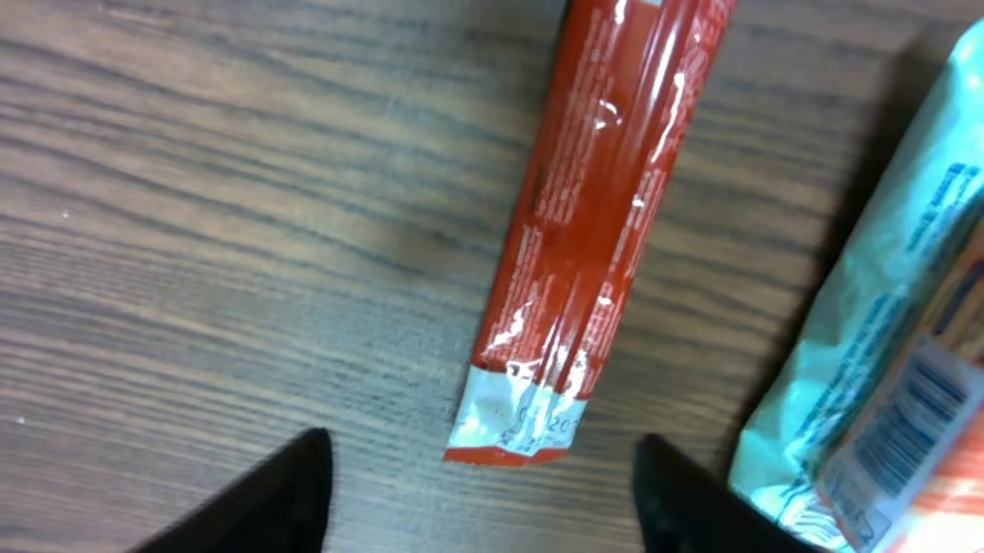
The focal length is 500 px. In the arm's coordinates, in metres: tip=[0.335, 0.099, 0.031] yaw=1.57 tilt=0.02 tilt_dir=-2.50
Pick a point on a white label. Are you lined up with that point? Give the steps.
White label: at (517, 417)
Going straight down, the gripper lands at: (489, 374)
Gap right in the image ~ 0.007 m
Gap up in the image ~ -0.013 m
Image right, in the arm's axes = (cos(yaw), sin(yaw)) = (cos(1.57), sin(1.57)) = (0.001, 1.000)
Image up, in the arm's axes = (-sin(yaw), cos(yaw)) = (-1.000, 0.001)
Move = gap right * image right + gap up * image up = 0.007 * (0.001, 1.000) + (-0.013) * (-1.000, 0.001) = (0.013, 0.007) m
New position = tip + move = (0.335, 0.099) + (0.013, 0.007) = (0.348, 0.106) m
Length of the move = sqrt(0.013**2 + 0.007**2) = 0.015 m
Lined up (within 0.02 m)? 0.015 < 0.02, so yes
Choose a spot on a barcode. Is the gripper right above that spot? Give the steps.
Barcode: at (894, 447)
Going straight down, the gripper lands at: (489, 374)
Gap right in the image ~ 0.075 m
Gap up in the image ~ 0.004 m
Image right, in the arm's axes = (cos(yaw), sin(yaw)) = (cos(1.57), sin(1.57)) = (0.001, 1.000)
Image up, in the arm's axes = (-sin(yaw), cos(yaw)) = (-1.000, 0.001)
Move = gap right * image right + gap up * image up = 0.075 * (0.001, 1.000) + 0.004 * (-1.000, 0.001) = (-0.004, 0.075) m
New position = tip + move = (0.335, 0.099) + (-0.004, 0.075) = (0.331, 0.174) m
Length of the move = sqrt((-0.004)**2 + 0.075**2) = 0.075 m
Lined up (within 0.02 m)? 0.075 >= 0.02, so no
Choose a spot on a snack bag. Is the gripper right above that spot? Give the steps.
Snack bag: at (900, 484)
Going straight down, the gripper lands at: (489, 374)
Gap right in the image ~ 0.075 m
Gap up in the image ~ -0.001 m
Image right, in the arm's axes = (cos(yaw), sin(yaw)) = (cos(1.57), sin(1.57)) = (0.001, 1.000)
Image up, in the arm's axes = (-sin(yaw), cos(yaw)) = (-1.000, 0.001)
Move = gap right * image right + gap up * image up = 0.075 * (0.001, 1.000) + (-0.001) * (-1.000, 0.001) = (0.001, 0.075) m
New position = tip + move = (0.335, 0.099) + (0.001, 0.075) = (0.336, 0.174) m
Length of the move = sqrt(0.001**2 + 0.075**2) = 0.075 m
Lined up (within 0.02 m)? 0.075 >= 0.02, so no
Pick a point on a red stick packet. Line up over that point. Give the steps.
Red stick packet: at (637, 43)
Going straight down, the gripper lands at: (489, 374)
Gap right in the image ~ 0.026 m
Gap up in the image ~ 0.072 m
Image right, in the arm's axes = (cos(yaw), sin(yaw)) = (cos(1.57), sin(1.57)) = (0.001, 1.000)
Image up, in the arm's axes = (-sin(yaw), cos(yaw)) = (-1.000, 0.001)
Move = gap right * image right + gap up * image up = 0.026 * (0.001, 1.000) + 0.072 * (-1.000, 0.001) = (-0.072, 0.026) m
New position = tip + move = (0.335, 0.099) + (-0.072, 0.026) = (0.263, 0.125) m
Length of the move = sqrt((-0.072)**2 + 0.026**2) = 0.077 m
Lined up before the move (within 0.02 m)? 0.077 >= 0.02, so no
